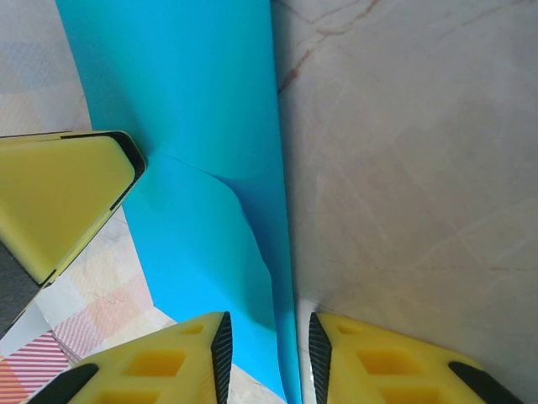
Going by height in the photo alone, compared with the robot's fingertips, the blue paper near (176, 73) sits higher.
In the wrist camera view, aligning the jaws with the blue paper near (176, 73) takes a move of 2cm to the left and 6cm up.
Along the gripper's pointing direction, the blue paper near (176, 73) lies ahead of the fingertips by 2cm.
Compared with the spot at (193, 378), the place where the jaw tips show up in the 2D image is higher.
